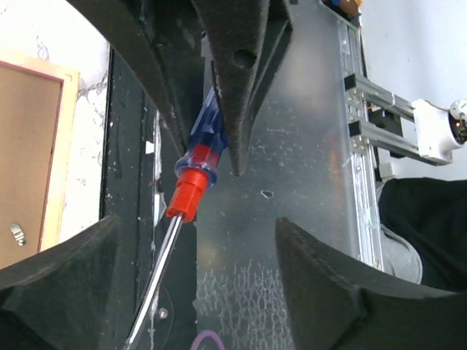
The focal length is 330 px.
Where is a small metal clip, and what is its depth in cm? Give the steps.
Position in the image: (17, 232)
Endpoints: (13, 223), (23, 245)
Size in pixels = sqrt((23 - 13)**2 + (245 - 223)**2) = 24 px
True size ~ 2.3 cm
Depth = focal length * true size / size in pixels = 330 * 2.3 / 24 = 31.6 cm
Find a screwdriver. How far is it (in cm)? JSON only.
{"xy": [195, 169], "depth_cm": 14.8}
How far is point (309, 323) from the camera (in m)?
0.099
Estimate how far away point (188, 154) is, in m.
0.153
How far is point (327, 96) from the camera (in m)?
0.674
